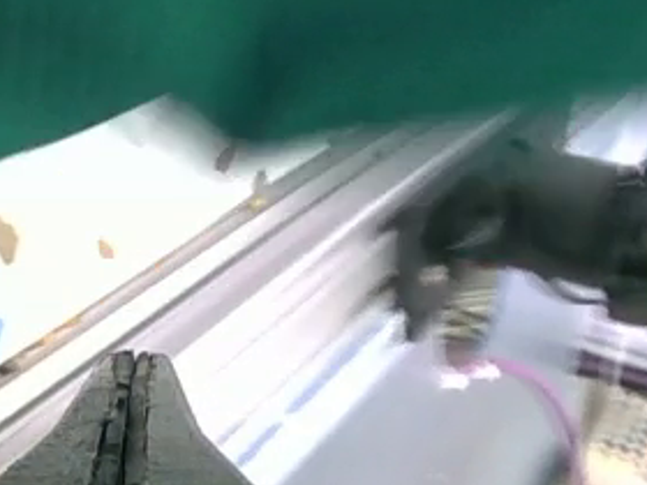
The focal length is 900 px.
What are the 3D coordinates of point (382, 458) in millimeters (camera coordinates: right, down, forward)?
(27, 105, 449)

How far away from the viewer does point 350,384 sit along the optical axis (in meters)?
0.394

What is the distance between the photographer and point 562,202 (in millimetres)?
439

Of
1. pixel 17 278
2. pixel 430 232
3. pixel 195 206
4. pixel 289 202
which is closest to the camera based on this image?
pixel 17 278

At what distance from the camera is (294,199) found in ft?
1.037

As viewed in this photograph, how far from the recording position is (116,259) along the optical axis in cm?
23.9

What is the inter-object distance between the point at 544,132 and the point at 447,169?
0.345ft

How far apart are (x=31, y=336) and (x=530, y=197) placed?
289 millimetres

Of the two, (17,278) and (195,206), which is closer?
(17,278)

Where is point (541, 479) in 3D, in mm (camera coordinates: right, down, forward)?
(172, 190, 761)

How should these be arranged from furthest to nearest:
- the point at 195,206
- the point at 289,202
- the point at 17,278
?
the point at 289,202 → the point at 195,206 → the point at 17,278

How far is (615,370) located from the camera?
0.754 m

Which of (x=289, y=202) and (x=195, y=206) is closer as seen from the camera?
(x=195, y=206)

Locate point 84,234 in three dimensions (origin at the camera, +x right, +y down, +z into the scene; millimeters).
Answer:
(-61, -2, 226)

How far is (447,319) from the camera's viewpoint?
1.542 ft

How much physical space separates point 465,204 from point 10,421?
0.271 metres

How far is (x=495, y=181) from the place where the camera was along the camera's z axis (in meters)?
0.456

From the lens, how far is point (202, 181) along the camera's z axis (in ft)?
0.873

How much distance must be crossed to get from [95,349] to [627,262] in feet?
0.869

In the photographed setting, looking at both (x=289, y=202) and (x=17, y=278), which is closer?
(x=17, y=278)

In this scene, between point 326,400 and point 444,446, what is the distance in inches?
6.96

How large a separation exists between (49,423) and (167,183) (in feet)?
0.241

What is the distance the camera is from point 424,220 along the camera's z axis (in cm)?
41.3
